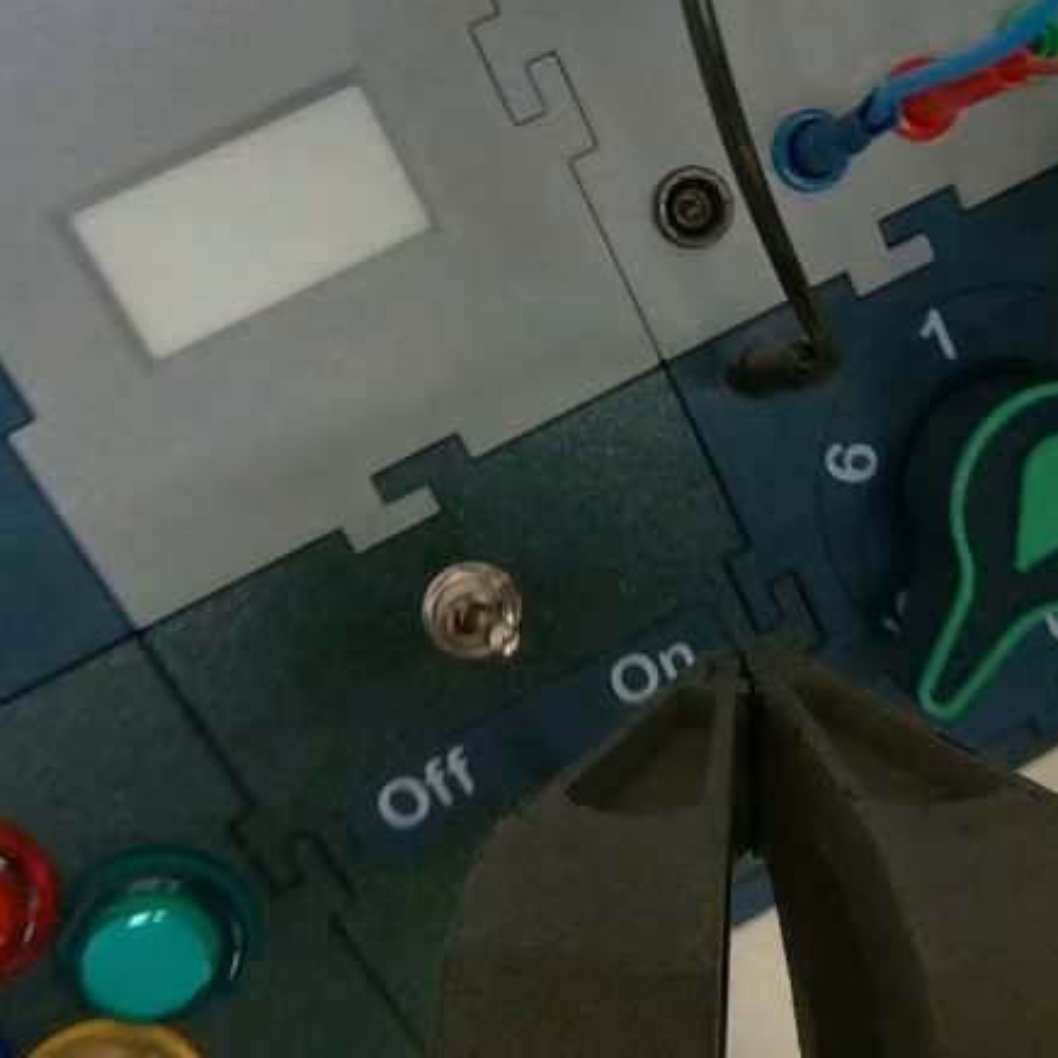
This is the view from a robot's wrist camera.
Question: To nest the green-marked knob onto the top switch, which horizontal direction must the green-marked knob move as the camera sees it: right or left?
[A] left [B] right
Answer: A

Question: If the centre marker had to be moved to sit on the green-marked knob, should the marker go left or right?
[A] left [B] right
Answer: B

